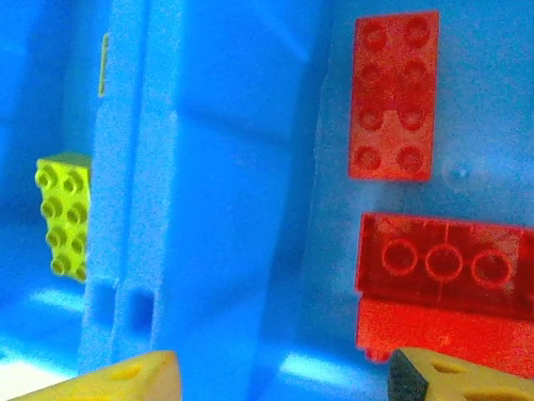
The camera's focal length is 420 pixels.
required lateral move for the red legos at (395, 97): Right
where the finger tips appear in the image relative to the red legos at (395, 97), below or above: Below
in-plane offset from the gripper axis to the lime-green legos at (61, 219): 109 mm to the left, 20 mm down
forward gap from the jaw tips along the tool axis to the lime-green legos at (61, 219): 115 mm
